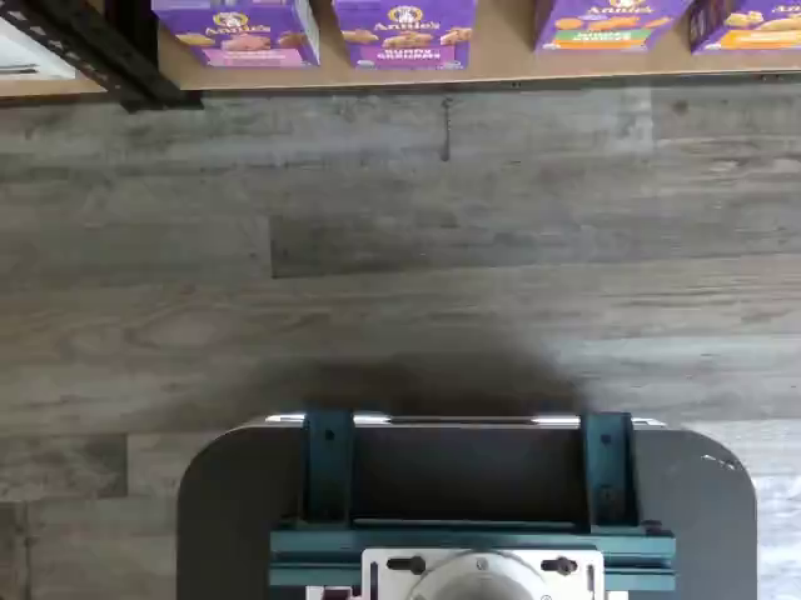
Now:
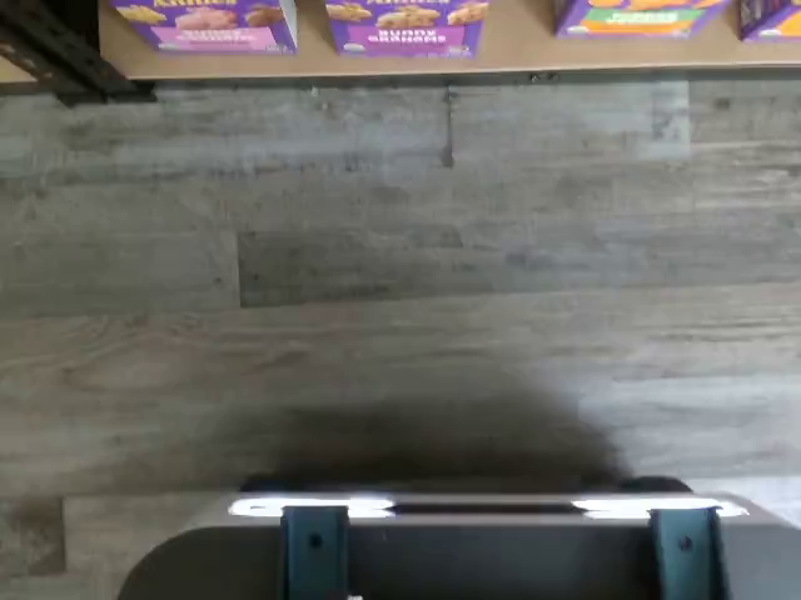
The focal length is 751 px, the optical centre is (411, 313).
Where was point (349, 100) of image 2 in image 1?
[363, 106]
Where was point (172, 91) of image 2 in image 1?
[217, 100]
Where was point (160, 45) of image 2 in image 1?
[208, 63]
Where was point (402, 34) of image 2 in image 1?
[404, 52]
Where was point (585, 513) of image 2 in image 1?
[536, 423]
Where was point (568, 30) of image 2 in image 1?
[543, 47]
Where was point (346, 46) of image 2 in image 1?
[359, 62]
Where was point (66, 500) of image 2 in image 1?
[129, 436]
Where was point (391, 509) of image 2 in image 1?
[388, 421]
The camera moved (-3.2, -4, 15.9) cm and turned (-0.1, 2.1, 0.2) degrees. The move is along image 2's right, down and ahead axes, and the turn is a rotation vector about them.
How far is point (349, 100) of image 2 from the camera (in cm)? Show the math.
In image 1: (363, 106)
Lens distortion: small
With the camera's turn undone = (363, 106) rotated by (0.1, -2.1, -0.2) degrees = (335, 104)
Disparity in x = 335 - 349 = -14 px
Pixels from centre = 335 - 411 = -76 px
Depth = (focal length * move right - pixels from centre * move ahead) / disparity = (751 * (-3.2) - (-76) * 15.9) / (-14) = (-2403.2 - (-1208.4)) / (-14) = -1194.8 / (-14) = 85.3 cm
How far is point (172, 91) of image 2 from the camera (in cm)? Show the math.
In image 1: (217, 100)
Lens distortion: small
With the camera's turn undone = (217, 100) rotated by (0.1, -2.1, -0.2) degrees = (186, 97)
Disparity in x = 186 - 172 = 14 px
Pixels from centre = 186 - 411 = -225 px
Depth = (focal length * move right - pixels from centre * move ahead) / disparity = (751 * (-3.2) - (-225) * 15.9) / 14 = (-2403.2 - (-3577.5)) / 14 = 1174.3 / 14 = 83.9 cm
